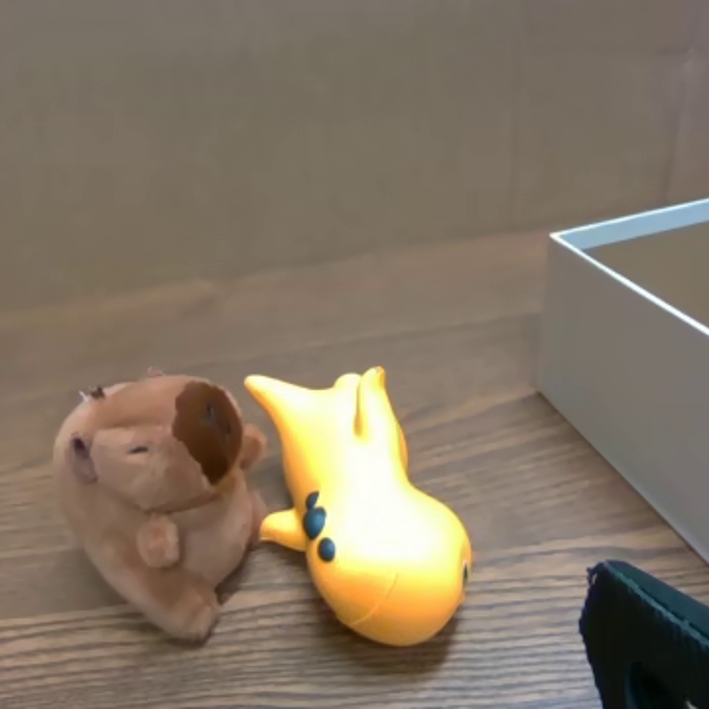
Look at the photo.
To measure how far the brown plush animal is from the gripper, holding the tape's zero end at the gripper, which way would the tape run as seen from the camera, right or left?
a: left
b: right
a
To push the brown plush animal toward the yellow toy, should I put my hand on the left or right side of the brown plush animal, as seen from the camera?
a: right
b: left
b
